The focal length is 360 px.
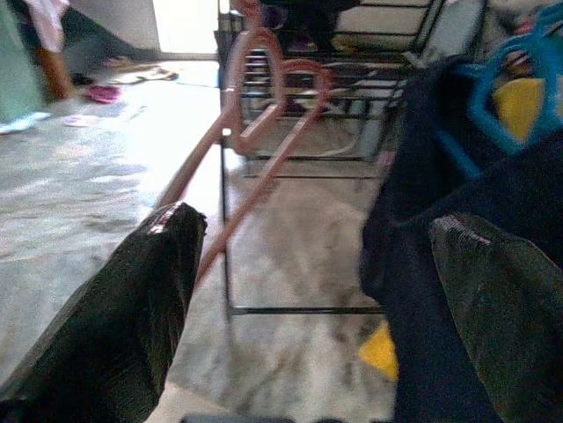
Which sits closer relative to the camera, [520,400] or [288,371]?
[520,400]

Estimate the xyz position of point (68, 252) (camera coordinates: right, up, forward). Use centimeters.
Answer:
(-65.9, -13.9, 109.6)

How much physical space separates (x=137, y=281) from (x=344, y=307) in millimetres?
972

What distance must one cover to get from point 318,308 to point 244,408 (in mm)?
303

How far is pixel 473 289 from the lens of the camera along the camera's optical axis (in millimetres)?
81

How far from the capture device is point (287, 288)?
101.9 centimetres

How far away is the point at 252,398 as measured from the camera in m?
0.795

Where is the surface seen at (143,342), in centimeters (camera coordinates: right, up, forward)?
(-2.5, -2.4, 6.3)

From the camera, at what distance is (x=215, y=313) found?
95.2 cm

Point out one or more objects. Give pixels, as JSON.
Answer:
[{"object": "pink hanger", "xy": [256, 115]}]

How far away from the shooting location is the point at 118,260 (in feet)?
0.226

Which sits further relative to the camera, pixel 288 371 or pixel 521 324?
pixel 288 371

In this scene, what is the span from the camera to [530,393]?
2.55 inches

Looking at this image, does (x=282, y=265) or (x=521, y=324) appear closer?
(x=521, y=324)

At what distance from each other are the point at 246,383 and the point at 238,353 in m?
0.075

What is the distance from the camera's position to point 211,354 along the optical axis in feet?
2.842

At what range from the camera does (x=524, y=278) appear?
6.7 centimetres

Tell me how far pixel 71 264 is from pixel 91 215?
0.231 m
